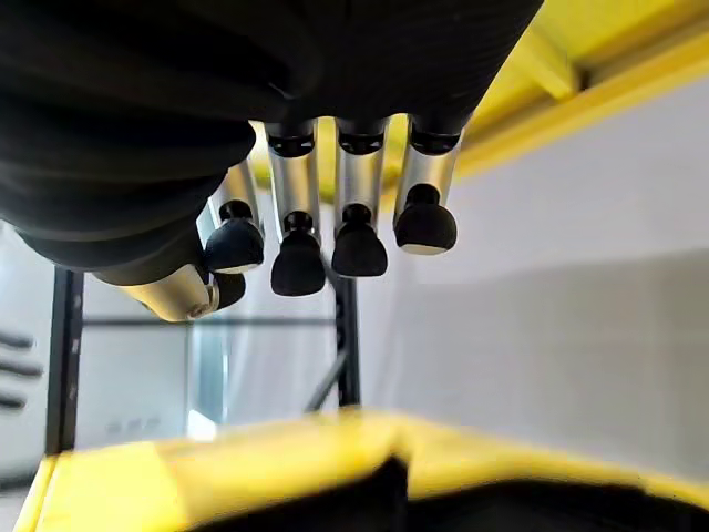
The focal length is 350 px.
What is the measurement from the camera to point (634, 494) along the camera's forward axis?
0.11 metres

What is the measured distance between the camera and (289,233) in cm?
13.9

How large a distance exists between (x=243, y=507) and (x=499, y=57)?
18.0 cm

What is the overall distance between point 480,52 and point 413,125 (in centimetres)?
3.7

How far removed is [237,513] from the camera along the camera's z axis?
0.491ft

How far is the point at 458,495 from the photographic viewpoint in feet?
0.37

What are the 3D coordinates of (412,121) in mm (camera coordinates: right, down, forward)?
(22, -48, 103)

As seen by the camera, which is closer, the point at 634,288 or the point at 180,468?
the point at 180,468

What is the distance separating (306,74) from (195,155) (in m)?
0.02

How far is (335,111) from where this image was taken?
0.254 ft

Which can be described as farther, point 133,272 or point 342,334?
point 342,334

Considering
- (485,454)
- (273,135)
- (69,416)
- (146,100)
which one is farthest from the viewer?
(69,416)

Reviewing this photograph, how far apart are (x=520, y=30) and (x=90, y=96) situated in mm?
77

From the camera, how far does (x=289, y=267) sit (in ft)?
0.43

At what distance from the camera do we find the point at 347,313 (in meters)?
0.71

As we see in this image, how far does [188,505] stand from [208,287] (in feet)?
0.45

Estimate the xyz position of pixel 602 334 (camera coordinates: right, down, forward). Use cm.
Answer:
(32.9, 6.3, 43.6)

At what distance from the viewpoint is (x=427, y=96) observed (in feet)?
0.26

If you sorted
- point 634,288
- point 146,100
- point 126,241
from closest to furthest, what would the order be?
point 146,100
point 126,241
point 634,288

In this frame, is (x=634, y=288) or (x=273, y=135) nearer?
(x=273, y=135)

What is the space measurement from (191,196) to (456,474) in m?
0.13

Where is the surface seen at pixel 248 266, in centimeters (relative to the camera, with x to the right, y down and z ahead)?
(-3.2, -0.6, 12.7)

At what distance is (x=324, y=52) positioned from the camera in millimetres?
62
